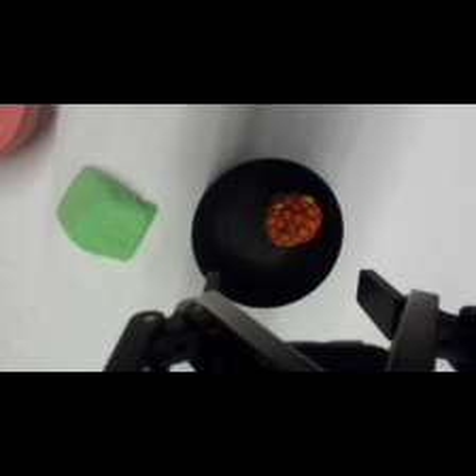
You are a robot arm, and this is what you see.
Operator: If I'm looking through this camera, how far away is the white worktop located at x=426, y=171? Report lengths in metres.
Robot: about 0.355 m
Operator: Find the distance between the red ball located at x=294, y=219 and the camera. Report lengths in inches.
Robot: about 12.0 in
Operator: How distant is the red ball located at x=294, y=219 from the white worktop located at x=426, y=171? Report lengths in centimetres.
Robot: about 21.2 cm
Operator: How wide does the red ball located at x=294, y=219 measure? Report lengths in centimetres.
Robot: about 6.8 cm
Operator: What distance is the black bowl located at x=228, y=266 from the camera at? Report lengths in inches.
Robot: about 13.3 in
